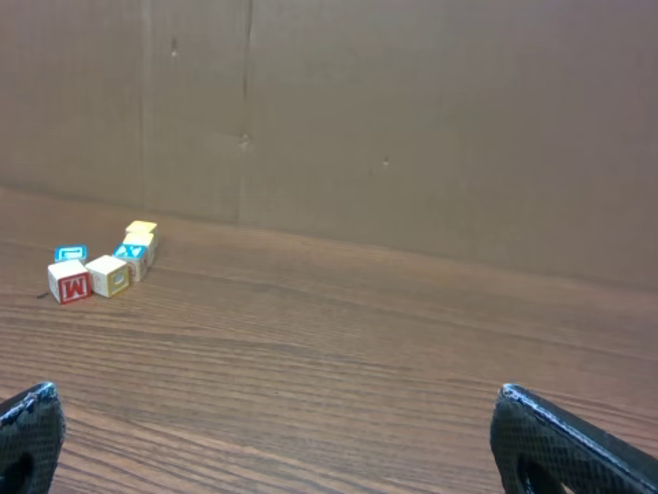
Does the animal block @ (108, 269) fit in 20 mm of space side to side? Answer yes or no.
no

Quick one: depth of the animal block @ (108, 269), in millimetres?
448 mm from the camera.

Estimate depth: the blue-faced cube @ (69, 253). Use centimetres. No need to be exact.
Estimated at 47 cm.

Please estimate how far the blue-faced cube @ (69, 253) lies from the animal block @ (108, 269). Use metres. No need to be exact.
About 0.06 m.

